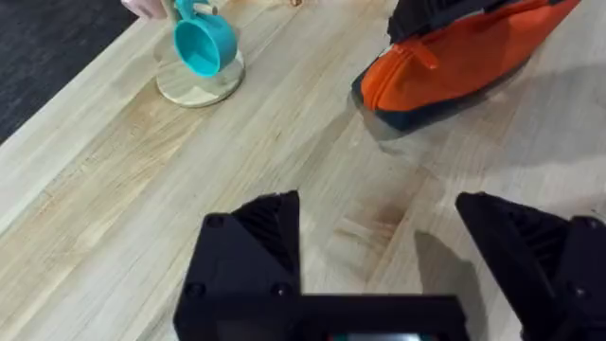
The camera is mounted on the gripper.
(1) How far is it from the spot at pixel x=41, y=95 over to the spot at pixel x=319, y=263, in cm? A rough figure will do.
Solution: About 182 centimetres apart.
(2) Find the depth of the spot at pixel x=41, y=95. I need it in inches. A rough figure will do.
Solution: Around 62 inches.
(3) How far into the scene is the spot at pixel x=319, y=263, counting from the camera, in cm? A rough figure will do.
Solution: The camera is 30 centimetres from the spot at pixel x=319, y=263.
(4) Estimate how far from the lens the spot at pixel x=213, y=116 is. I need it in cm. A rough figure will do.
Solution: It's about 37 centimetres away.
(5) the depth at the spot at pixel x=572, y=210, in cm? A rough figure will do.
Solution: It's roughly 30 centimetres from the lens.
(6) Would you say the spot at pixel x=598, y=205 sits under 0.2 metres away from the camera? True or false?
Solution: false
